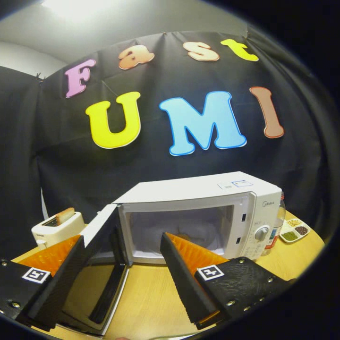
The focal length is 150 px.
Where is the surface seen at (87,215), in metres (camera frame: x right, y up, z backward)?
(-0.443, -0.293, -0.727)

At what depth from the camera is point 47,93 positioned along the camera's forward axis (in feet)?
2.318

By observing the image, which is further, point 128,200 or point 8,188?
point 8,188

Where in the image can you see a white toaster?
(54,227)

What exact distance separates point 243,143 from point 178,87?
41.5 centimetres

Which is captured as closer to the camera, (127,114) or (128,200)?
(128,200)

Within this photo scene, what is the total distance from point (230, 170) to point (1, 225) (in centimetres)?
119.5

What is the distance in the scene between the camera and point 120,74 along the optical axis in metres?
0.690

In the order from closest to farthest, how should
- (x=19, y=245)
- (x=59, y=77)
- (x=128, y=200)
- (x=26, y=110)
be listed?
(x=128, y=200) → (x=19, y=245) → (x=26, y=110) → (x=59, y=77)

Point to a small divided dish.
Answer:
(295, 230)

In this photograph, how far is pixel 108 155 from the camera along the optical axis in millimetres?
713

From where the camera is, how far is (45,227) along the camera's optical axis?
321 mm

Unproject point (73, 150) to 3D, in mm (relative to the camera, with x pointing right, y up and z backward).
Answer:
(-512, 131, -717)

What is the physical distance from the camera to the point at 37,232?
29.3 cm

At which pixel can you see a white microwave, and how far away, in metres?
[194, 193], 0.349 metres

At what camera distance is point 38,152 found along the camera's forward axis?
71.2 centimetres

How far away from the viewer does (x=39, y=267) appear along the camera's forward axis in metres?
0.053

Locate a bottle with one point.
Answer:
(276, 227)

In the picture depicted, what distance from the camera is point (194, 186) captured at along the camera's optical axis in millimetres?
423

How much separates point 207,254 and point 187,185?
0.343 metres

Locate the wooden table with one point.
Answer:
(151, 297)

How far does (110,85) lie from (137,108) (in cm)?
25.7
